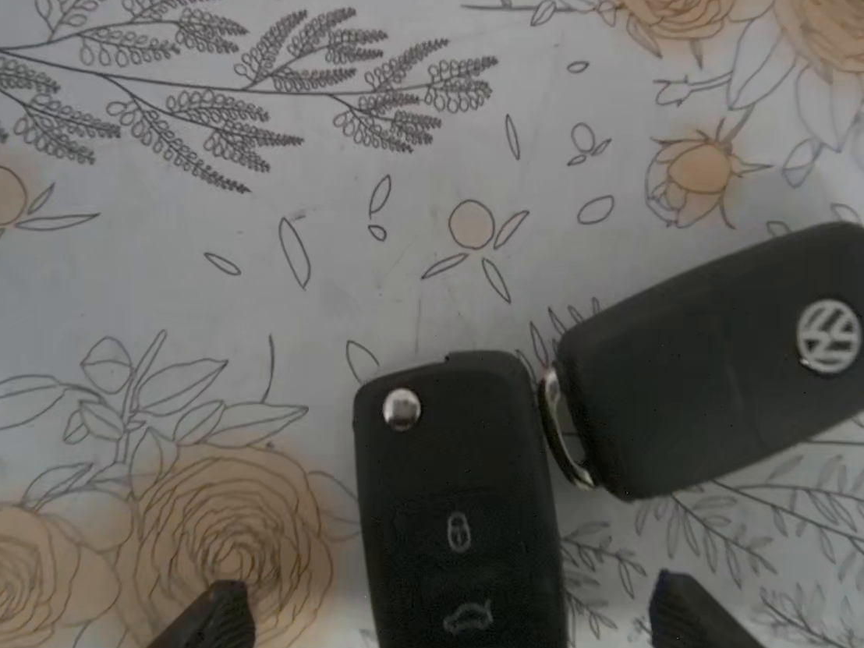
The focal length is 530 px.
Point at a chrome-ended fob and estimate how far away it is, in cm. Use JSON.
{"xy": [451, 451], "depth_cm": 8.7}
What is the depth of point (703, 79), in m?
0.108
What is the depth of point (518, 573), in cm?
8.8
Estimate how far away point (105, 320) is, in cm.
9.9
